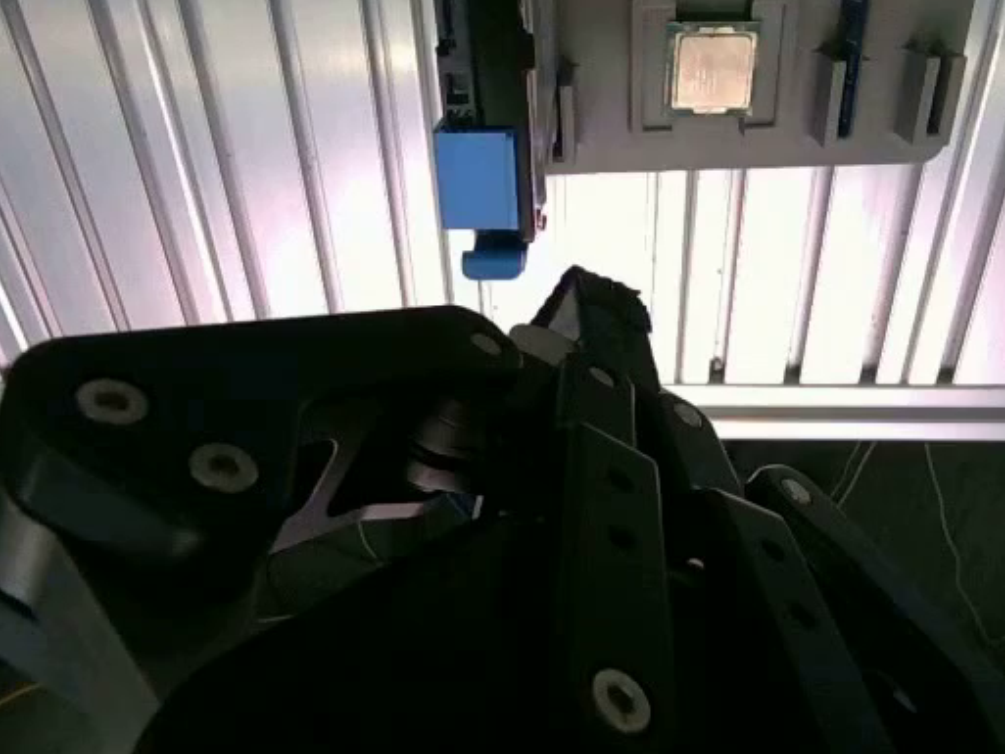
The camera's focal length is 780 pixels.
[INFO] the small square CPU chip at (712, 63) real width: 0.035 meters
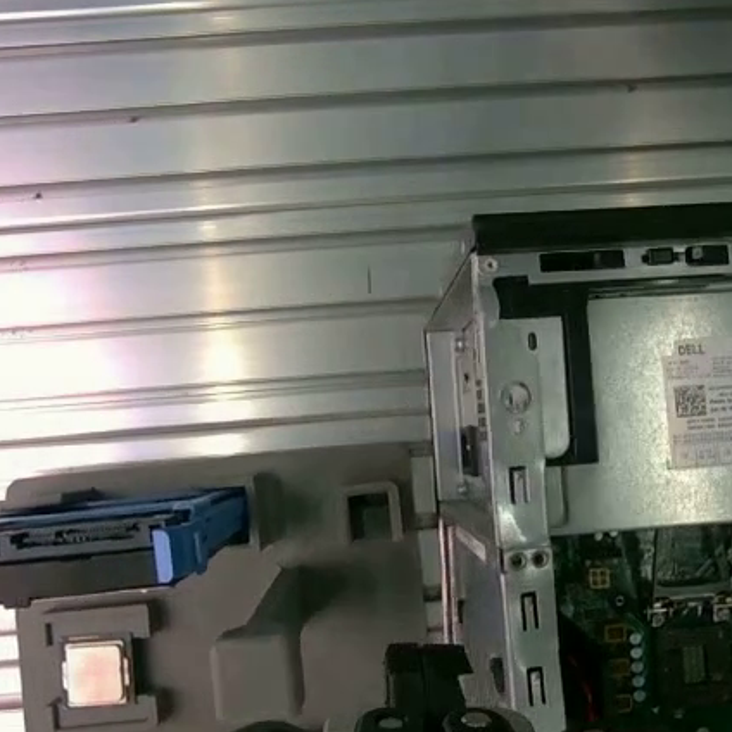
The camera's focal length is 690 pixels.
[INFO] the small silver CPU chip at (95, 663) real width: 0.034 meters
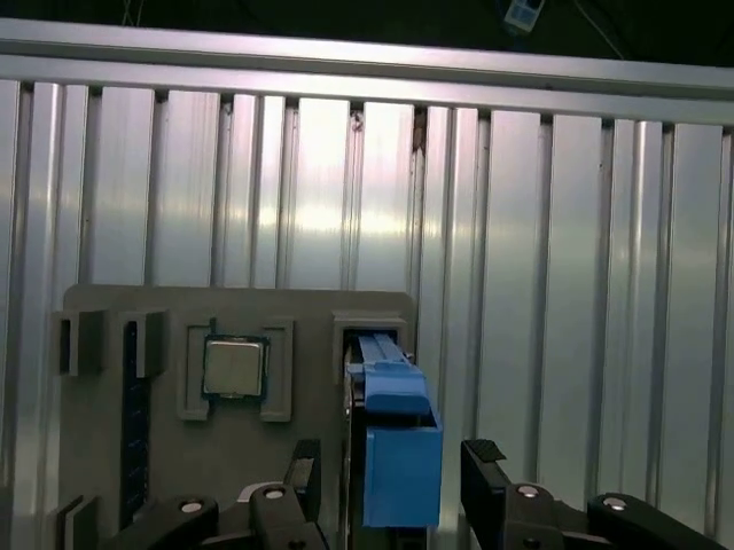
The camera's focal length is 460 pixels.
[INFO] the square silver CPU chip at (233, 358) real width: 0.034 meters
